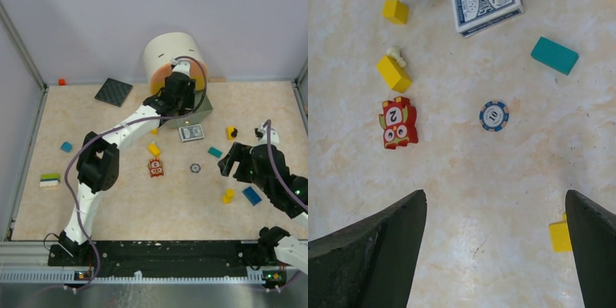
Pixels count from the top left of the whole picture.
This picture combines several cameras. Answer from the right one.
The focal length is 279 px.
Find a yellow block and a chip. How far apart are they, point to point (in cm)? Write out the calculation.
Yellow block: at (559, 235), depth ≈ 24.4 cm
Chip: at (492, 115), depth ≈ 35.6 cm
Difference across the image ≈ 13.7 cm
Depth difference = 35.6 − 24.4 = 11.2 cm
Distance = √(difference across the image² + depth difference²) = √(13.7² + 11.2²) = 17.7 cm
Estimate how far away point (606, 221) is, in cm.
9.8
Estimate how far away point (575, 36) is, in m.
0.322
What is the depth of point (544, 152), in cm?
33.0
